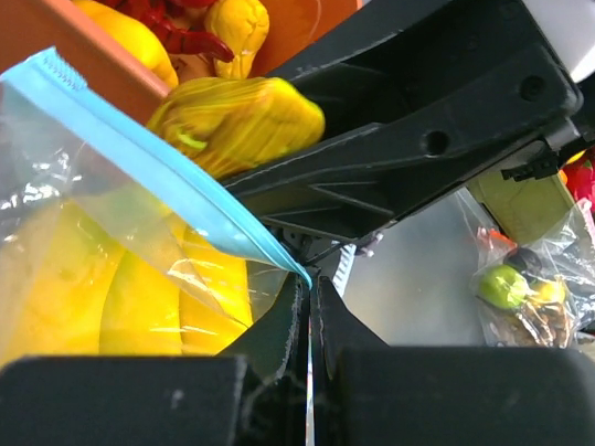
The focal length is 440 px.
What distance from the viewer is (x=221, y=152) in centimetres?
12.6

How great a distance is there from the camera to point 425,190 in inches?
6.57

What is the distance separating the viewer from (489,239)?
31.32 inches

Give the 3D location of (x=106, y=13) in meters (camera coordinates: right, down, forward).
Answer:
(-0.130, -0.143, 0.302)

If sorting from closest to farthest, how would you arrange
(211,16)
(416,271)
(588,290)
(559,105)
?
(559,105) < (211,16) < (416,271) < (588,290)

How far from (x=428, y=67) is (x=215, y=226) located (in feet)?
0.350

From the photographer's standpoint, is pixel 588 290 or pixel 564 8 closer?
pixel 564 8

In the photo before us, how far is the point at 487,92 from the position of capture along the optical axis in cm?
13.6

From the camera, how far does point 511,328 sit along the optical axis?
27.78 inches

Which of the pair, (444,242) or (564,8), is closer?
(564,8)

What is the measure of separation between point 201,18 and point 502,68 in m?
0.371

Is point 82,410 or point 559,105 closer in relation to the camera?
point 82,410

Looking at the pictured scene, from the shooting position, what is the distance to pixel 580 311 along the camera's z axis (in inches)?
30.59

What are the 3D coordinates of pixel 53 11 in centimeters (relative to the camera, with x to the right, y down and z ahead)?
(-11.0, -9.5, 20.0)

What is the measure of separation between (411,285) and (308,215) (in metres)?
0.499

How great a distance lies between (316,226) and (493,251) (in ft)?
2.315

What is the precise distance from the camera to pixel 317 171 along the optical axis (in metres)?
0.140

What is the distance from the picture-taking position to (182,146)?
0.406ft

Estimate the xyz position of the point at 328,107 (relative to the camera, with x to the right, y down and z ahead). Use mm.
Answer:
(12, -46, 173)

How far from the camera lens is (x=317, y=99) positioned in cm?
16.4

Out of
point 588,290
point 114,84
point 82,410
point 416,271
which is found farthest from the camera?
point 588,290

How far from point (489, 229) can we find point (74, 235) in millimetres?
848

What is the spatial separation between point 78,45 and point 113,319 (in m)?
0.154
